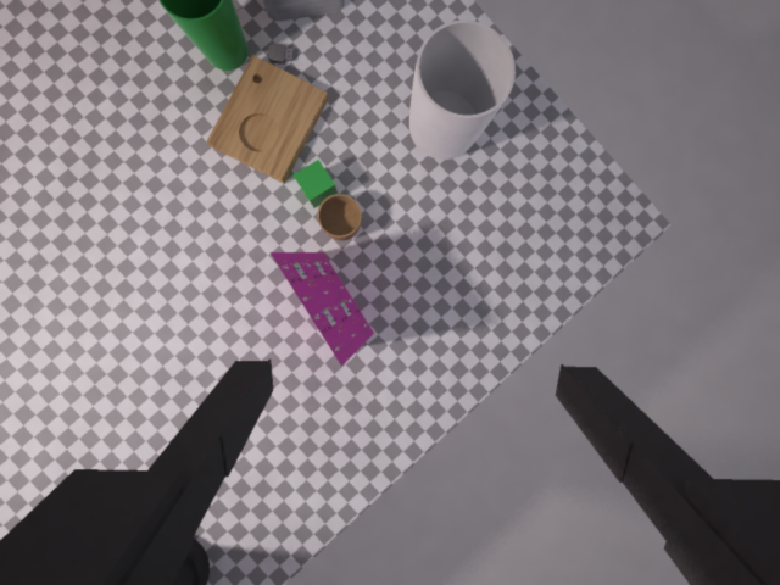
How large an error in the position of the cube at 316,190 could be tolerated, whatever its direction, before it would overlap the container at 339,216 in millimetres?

6

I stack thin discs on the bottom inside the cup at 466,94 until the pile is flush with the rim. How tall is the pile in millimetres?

106

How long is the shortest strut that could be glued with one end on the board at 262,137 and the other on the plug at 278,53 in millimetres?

8

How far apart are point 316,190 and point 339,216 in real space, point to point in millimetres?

43

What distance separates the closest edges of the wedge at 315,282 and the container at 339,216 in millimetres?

20

